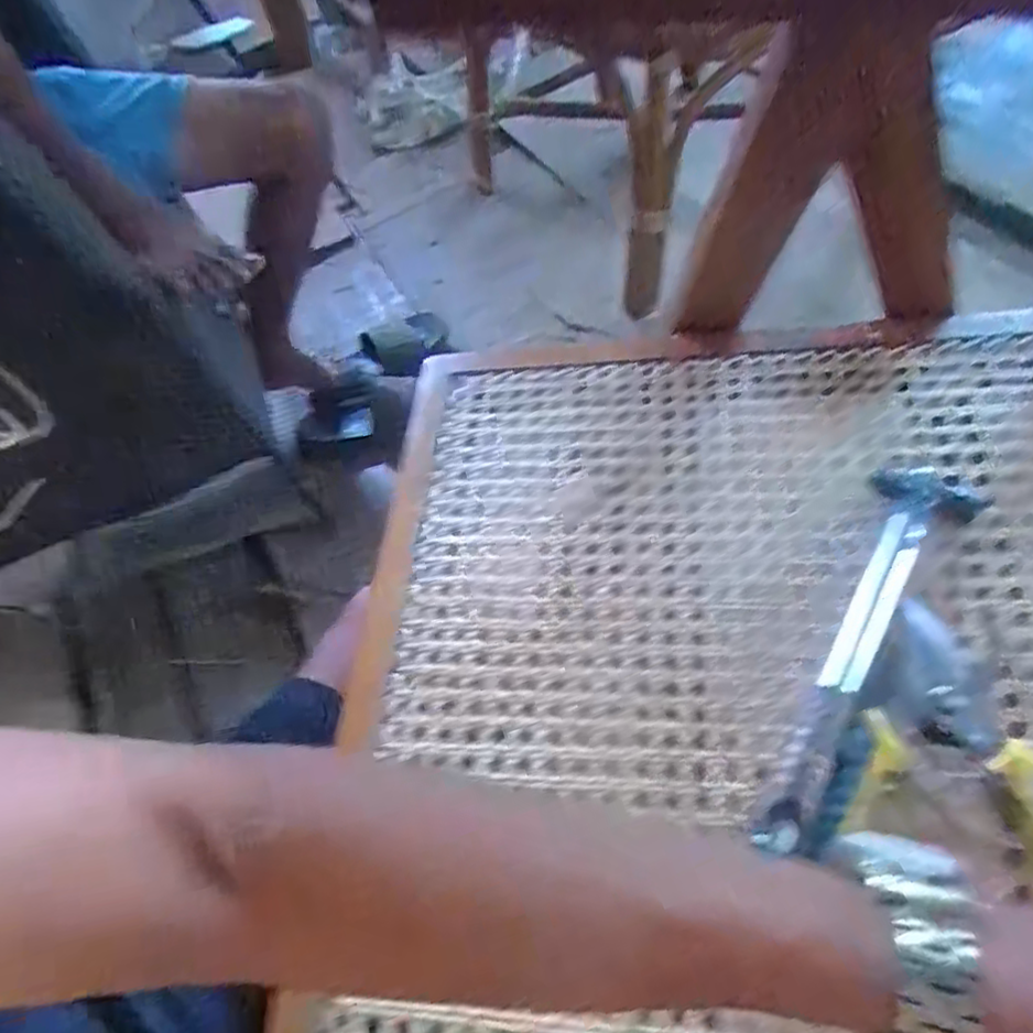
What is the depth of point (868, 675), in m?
0.387
